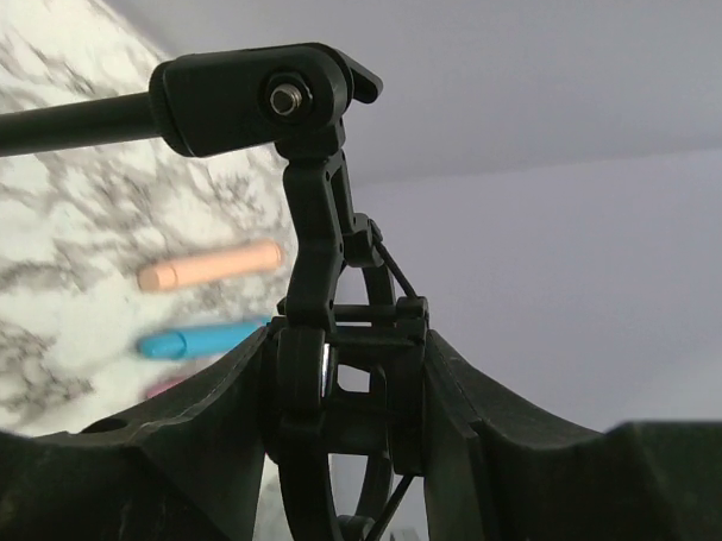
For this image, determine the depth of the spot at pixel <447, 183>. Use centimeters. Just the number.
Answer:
92.3
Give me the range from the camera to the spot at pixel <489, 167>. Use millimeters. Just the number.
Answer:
876
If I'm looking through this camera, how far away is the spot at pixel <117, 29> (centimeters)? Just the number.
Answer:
42.9
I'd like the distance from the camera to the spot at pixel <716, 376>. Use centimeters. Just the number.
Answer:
74.9
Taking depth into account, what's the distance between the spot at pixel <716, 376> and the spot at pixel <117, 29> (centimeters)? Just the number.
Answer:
95.8
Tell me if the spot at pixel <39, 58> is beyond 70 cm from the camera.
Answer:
No
